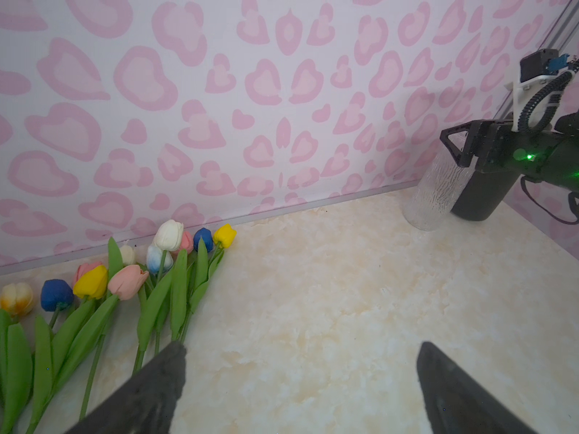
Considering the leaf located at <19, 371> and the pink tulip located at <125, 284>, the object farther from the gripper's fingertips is the leaf.
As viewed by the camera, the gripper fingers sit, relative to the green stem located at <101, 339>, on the right.
